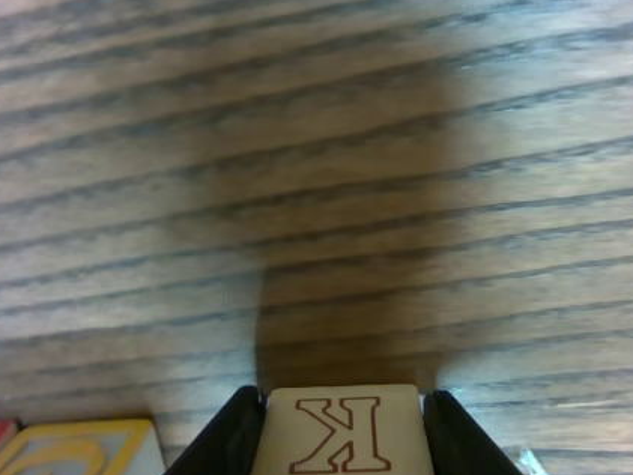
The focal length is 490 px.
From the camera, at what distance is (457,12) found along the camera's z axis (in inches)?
3.08

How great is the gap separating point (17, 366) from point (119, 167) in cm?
5.1

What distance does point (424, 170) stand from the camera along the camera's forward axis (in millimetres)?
87

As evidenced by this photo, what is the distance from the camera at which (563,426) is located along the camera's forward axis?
101mm

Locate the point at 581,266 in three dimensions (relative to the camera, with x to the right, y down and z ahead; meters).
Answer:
(0.051, 0.006, 0.089)

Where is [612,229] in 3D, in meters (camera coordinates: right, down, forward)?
(0.056, -0.002, 0.086)

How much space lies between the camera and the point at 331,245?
9.3 centimetres

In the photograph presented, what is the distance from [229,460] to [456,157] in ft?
0.20

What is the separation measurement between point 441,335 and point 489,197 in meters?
0.03

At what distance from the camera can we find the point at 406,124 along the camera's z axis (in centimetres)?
8.5

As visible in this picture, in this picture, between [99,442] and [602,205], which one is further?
[99,442]

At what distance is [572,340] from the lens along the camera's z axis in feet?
0.31

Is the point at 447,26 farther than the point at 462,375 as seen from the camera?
No

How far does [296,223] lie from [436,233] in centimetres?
2.6

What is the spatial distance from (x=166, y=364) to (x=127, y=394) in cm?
1.2

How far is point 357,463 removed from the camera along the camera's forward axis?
7.8cm

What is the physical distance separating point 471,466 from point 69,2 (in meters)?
0.10

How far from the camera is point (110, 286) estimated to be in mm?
101

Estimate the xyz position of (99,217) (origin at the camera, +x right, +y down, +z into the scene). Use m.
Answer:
(-0.041, -0.004, 0.096)

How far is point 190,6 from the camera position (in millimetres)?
83
